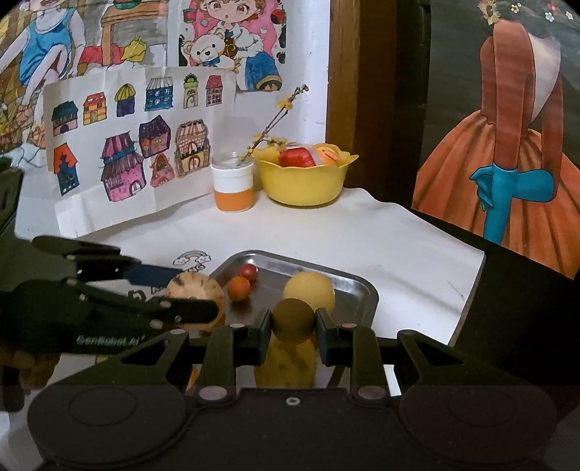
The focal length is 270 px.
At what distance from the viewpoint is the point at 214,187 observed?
51.0 centimetres

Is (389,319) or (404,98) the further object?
(404,98)

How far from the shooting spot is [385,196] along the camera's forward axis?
2.673 ft

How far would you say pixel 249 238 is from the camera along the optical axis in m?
0.445

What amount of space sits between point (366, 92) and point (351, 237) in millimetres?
369

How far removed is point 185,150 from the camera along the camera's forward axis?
447 millimetres

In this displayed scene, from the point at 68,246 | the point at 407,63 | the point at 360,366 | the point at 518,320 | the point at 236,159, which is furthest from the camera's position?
the point at 518,320

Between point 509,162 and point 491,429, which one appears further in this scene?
point 509,162

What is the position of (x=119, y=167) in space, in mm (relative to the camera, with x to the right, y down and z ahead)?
(-285, -136, 364)

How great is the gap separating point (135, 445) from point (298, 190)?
48.8 centimetres

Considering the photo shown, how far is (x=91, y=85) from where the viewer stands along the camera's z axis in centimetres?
26.7

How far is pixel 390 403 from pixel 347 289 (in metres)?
0.289

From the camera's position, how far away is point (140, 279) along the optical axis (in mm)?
196

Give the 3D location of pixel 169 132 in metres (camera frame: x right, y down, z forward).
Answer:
(-0.213, -0.204, 0.403)

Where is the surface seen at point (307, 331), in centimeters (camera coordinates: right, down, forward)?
(0.8, 4.2, 13.6)

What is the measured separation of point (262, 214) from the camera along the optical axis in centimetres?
51.5

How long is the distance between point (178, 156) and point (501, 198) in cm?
77.9

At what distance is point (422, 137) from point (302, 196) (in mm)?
432

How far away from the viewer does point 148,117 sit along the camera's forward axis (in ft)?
1.177

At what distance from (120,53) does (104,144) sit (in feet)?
0.506

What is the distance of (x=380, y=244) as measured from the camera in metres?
0.438

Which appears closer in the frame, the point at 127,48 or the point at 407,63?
the point at 127,48

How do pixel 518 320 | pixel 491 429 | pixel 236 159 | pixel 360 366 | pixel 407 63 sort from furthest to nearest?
pixel 518 320, pixel 407 63, pixel 236 159, pixel 360 366, pixel 491 429
